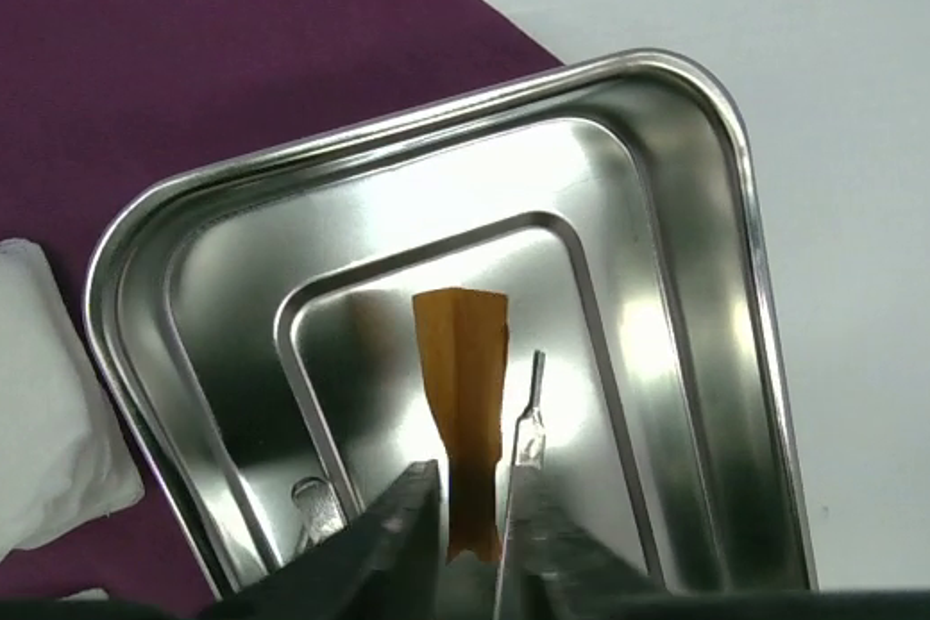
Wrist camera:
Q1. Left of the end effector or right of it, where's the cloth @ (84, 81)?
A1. left

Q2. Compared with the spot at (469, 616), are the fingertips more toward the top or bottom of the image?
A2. top

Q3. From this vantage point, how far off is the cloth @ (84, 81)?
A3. 0.169 m

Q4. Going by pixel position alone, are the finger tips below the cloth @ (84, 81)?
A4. yes

